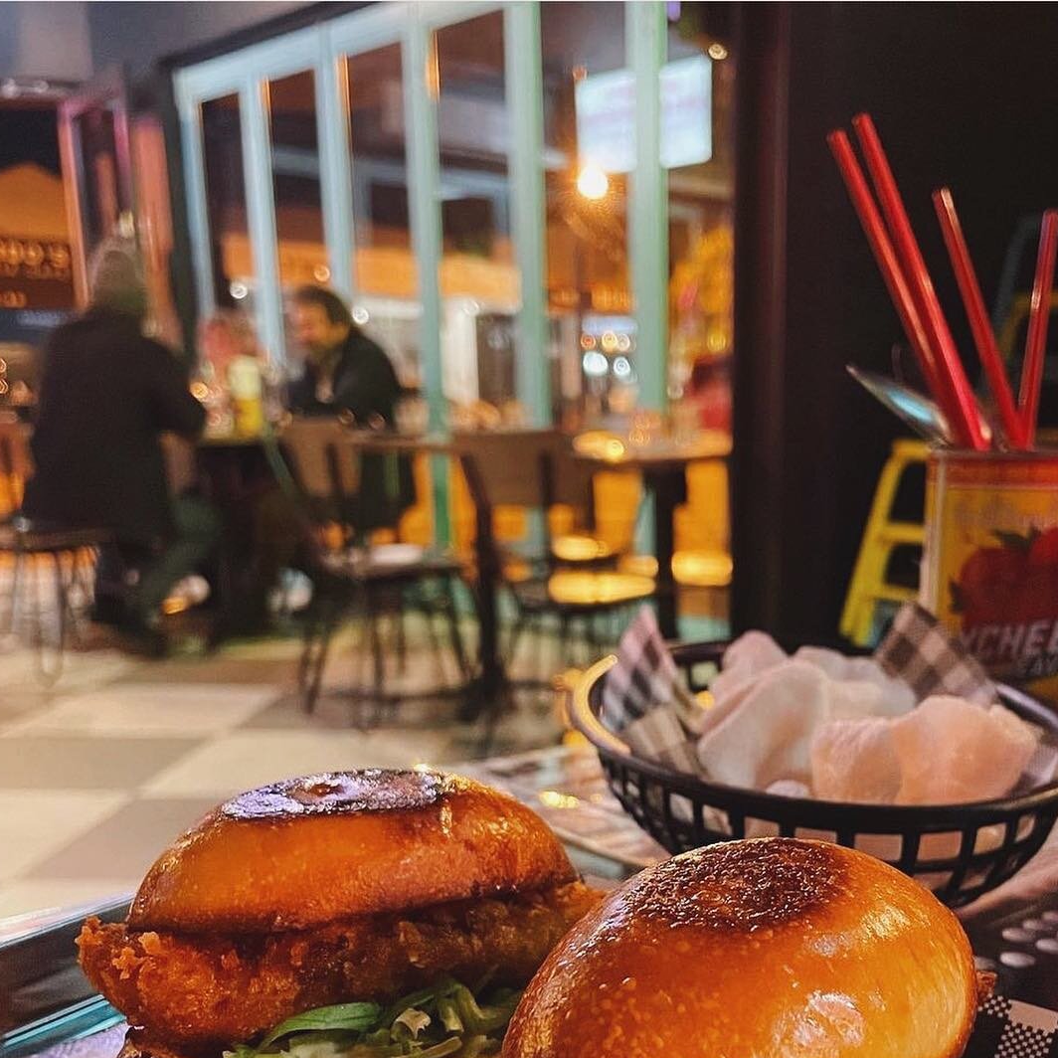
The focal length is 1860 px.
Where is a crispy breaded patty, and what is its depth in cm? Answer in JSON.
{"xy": [319, 962], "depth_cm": 40.7}
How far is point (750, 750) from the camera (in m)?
0.476
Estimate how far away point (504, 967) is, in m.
0.426
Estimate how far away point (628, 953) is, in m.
0.344
